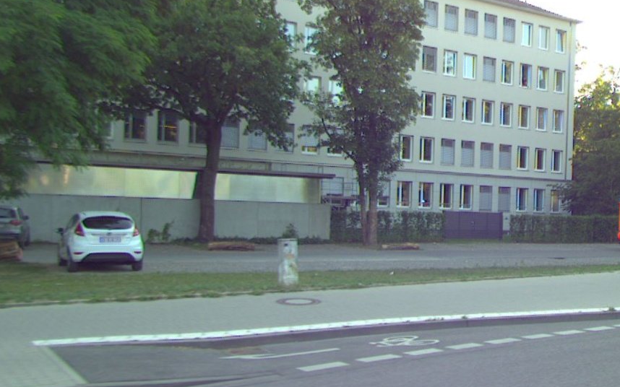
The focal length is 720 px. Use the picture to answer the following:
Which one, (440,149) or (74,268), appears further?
(440,149)

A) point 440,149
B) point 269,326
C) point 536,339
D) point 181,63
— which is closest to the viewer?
point 536,339

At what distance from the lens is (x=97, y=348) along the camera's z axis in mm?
8535

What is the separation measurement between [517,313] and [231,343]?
470cm

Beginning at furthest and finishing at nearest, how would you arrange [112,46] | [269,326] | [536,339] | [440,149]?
[440,149] → [112,46] → [269,326] → [536,339]

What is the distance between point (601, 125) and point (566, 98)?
11580mm

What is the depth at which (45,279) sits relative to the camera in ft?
54.0

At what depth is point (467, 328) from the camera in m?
10.4

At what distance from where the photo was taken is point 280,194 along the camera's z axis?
3788 cm

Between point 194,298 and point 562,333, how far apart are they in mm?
5953

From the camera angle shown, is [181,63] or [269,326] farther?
[181,63]

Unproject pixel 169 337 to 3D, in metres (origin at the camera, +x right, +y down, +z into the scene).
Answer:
(-1.68, 1.73, 9.34)

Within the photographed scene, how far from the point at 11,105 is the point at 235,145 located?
92.2ft

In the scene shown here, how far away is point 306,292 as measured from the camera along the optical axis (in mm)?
13188

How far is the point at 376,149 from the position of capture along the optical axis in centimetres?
3544

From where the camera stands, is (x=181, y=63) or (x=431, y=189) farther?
(x=431, y=189)

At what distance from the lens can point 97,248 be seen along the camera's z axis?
1854 centimetres

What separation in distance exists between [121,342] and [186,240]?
1048 inches

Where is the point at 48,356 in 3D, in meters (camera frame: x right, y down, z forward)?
(-2.63, 1.62, 8.01)

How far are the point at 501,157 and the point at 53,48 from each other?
134 feet

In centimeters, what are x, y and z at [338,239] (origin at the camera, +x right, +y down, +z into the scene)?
(160, 237, 3887)

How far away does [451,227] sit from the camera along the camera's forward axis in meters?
42.0

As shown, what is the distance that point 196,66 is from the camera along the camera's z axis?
30608 millimetres
